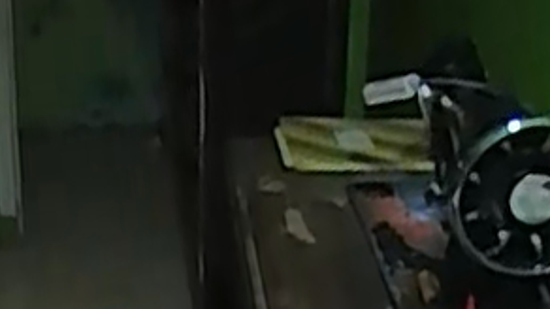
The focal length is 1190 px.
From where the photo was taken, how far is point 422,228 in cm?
124.5

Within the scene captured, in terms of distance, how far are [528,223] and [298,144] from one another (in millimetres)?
491

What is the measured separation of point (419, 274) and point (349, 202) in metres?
0.23

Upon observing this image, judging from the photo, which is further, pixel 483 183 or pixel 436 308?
pixel 436 308

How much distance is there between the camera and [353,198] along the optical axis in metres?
1.33

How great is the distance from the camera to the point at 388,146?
1455 mm

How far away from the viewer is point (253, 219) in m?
1.29

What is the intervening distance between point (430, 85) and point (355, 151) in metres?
0.28

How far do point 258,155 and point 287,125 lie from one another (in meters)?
0.06

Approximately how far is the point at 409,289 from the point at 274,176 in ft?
0.99

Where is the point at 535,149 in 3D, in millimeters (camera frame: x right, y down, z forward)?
(200, -4, 936)

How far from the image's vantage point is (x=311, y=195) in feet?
4.46

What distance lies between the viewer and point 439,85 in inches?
45.86

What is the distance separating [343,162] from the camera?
1.42 m

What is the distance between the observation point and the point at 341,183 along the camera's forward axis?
1.39 meters

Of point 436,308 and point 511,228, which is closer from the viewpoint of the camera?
point 511,228

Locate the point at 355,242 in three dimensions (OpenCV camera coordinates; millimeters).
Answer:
(82, 91, 1247)

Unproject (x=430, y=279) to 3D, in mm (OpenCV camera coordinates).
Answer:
(140, 113, 1093)

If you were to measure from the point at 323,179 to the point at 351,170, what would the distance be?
0.04 meters

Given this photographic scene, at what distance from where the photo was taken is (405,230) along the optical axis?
1.25m
